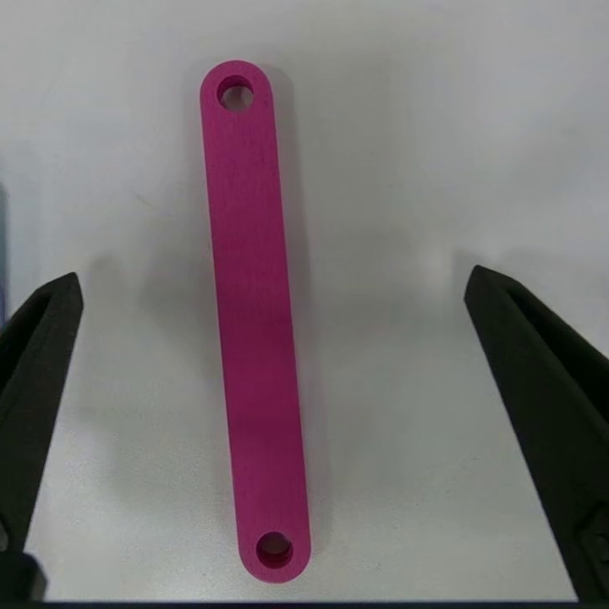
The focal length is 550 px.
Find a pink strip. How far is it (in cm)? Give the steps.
Position in the image: (255, 321)
Edges: (218, 325), (292, 318)
Size in pixels = √((292 - 218)² + (325 - 318)²) = 74 px
Real size ≈ 1.8 cm
Distance from the camera = focal length · real size / size in pixels = 550 · 1.8 / 74 = 13.4 cm
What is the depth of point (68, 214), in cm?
14.4
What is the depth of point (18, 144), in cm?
14.5
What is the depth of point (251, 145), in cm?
13.6
